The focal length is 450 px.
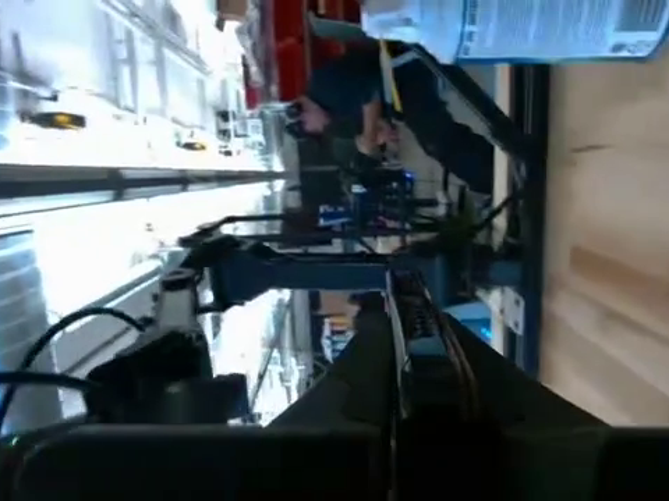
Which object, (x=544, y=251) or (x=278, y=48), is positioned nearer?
(x=544, y=251)

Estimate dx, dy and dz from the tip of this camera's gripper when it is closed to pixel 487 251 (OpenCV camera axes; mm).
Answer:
(170, -19, 436)

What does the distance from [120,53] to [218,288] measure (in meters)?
4.328

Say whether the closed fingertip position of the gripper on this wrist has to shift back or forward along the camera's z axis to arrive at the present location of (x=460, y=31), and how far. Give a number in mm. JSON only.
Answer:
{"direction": "forward", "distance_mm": 186}

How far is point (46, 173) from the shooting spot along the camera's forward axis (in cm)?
218.9

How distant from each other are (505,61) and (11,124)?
110.29 inches

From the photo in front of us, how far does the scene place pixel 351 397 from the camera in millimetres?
65

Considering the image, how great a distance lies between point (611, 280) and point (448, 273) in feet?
0.586

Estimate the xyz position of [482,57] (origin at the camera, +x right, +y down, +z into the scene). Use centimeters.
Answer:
(10.5, -13.6, 30.9)

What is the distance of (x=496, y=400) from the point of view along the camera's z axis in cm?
6.3

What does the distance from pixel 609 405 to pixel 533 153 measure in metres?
0.278

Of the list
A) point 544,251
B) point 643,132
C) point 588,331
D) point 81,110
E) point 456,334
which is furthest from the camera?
point 81,110

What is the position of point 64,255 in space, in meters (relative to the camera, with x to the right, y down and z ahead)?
(-1.761, 0.032, 3.098)

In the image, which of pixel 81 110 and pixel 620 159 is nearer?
pixel 620 159

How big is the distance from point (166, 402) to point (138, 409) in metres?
0.024

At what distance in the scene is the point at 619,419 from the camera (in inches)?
14.87

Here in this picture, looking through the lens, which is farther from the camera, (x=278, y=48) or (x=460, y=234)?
(x=278, y=48)

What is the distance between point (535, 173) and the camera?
504 millimetres

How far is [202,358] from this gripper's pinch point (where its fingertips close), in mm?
279

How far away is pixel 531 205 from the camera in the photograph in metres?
0.513

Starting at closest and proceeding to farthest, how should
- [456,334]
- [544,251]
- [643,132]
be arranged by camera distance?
1. [456,334]
2. [643,132]
3. [544,251]

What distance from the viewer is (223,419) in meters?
0.298

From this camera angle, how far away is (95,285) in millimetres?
3414

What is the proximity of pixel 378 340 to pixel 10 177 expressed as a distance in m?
2.291

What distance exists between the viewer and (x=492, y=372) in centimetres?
7.2

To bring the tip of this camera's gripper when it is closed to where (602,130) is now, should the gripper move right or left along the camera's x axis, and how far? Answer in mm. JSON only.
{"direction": "right", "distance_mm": 221}

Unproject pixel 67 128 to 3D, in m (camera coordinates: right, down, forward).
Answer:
(-1.906, -0.876, 3.391)
